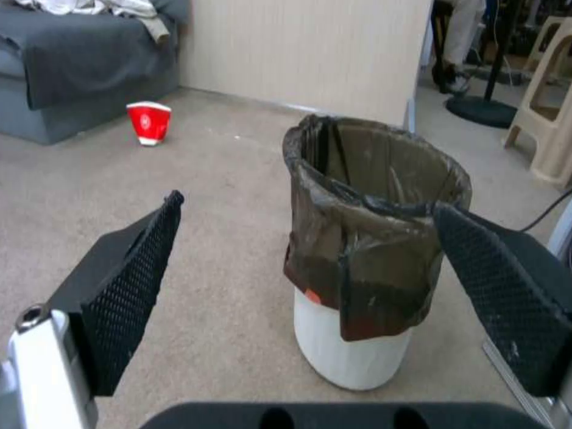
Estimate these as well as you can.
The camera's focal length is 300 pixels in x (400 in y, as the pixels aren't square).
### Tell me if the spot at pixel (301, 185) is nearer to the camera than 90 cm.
Yes

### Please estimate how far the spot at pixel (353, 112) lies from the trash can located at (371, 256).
121.0 cm

